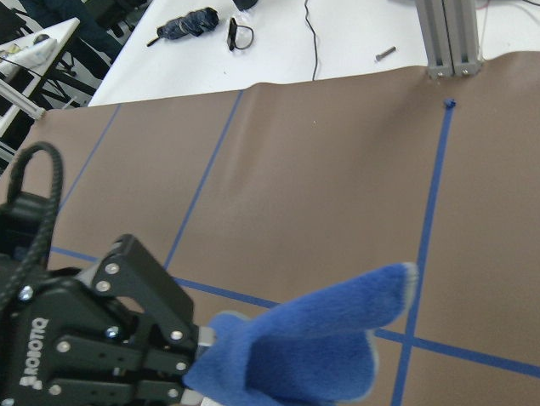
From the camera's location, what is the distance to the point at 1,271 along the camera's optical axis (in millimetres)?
182

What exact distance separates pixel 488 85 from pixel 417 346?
0.359 meters

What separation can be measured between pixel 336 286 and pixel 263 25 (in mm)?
1003

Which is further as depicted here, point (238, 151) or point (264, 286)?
point (238, 151)

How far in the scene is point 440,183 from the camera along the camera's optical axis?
499mm

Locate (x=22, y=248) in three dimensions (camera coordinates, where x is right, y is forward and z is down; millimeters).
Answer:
(-138, 220, 25)

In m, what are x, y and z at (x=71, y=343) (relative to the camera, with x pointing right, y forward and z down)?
(-0.092, 0.183, 0.065)

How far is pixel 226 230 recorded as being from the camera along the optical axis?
635 mm

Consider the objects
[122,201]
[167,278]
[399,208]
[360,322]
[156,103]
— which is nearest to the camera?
[360,322]

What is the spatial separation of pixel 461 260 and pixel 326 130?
291mm

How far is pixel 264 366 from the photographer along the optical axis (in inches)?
7.73

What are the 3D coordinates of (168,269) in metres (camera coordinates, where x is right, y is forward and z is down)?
(-0.168, 0.656, 0.110)

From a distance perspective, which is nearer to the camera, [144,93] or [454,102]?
[454,102]

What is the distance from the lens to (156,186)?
0.778 m

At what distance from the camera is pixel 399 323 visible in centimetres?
44.3

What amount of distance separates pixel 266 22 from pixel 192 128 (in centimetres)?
42.9

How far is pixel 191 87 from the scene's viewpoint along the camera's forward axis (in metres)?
1.069

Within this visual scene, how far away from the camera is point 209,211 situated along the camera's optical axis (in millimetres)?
674

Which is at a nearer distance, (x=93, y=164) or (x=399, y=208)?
(x=399, y=208)

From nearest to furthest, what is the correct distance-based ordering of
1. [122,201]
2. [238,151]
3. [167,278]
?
[167,278] < [238,151] < [122,201]

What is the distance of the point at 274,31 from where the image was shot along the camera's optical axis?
1011mm

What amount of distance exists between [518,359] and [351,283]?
299mm

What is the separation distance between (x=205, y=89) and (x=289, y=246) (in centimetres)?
62.3
